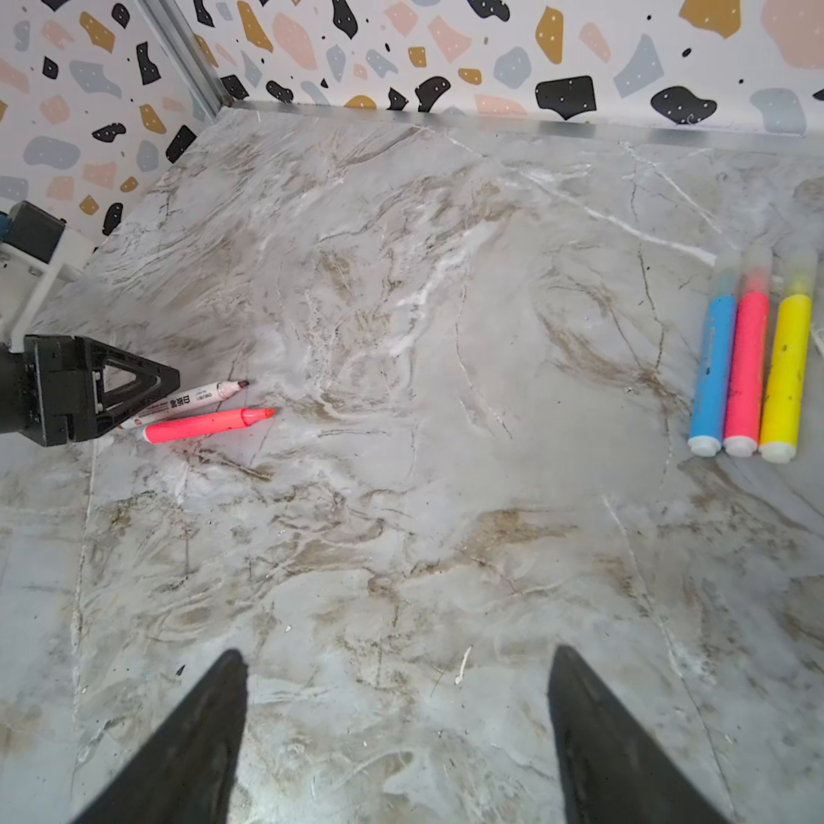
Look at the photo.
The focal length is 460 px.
Query: After rotating this photo by 360 degrees, is the white pen at (185,402) to the left or right of the blue pen at (721,316)?
Result: left
Query: Taking leftward in the camera view as positive, is the sideways position of the white pen at (185,402) minus that of the gripper negative or positive?
Result: positive
Query: Is the sign of range_to(the yellow pen at (781,419)) minus range_to(the white pen at (185,402)) positive or negative?
Result: negative
Query: Should a stitched panorama frame go on the right or left edge to reveal more space on the blue pen at (721,316)'s side of the gripper?
Result: right
Query: If the lens is focused on the yellow pen at (781,419), should I tell the photographer to turn the focus farther or nearer to sharpen the white pen at (185,402)?
Result: farther
